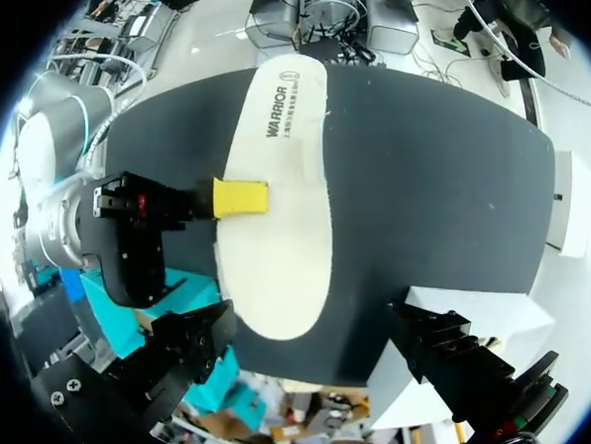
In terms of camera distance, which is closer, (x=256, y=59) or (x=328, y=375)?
(x=328, y=375)

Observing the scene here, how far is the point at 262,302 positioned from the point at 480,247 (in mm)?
385

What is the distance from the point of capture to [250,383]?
1243 mm

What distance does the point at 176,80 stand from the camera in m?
1.02

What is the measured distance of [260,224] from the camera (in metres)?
0.15

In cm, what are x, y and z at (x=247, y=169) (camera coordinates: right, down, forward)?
(-3.6, -3.9, 14.9)

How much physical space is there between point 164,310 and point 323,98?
35.3cm

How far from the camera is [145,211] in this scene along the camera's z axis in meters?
0.12

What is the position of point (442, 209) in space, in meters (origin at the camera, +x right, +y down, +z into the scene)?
(0.237, -0.024, 0.279)

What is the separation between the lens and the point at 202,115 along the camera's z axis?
1.065 feet

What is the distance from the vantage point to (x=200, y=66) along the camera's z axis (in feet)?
3.29

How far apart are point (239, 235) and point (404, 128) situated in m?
0.28

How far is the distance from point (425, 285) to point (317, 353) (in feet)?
0.86

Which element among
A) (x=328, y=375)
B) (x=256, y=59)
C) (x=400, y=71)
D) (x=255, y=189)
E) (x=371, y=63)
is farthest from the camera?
(x=256, y=59)

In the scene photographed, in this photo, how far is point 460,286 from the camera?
0.966ft

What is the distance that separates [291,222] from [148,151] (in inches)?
16.75

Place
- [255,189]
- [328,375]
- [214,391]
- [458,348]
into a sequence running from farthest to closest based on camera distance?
[328,375], [214,391], [255,189], [458,348]

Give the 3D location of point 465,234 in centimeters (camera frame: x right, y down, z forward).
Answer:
(29.4, 1.9, 27.6)

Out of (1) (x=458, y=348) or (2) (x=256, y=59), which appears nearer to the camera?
(1) (x=458, y=348)

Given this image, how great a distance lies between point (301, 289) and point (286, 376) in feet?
1.45

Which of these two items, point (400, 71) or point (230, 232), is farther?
point (400, 71)

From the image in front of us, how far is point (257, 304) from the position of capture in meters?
0.15

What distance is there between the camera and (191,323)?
0.07 metres
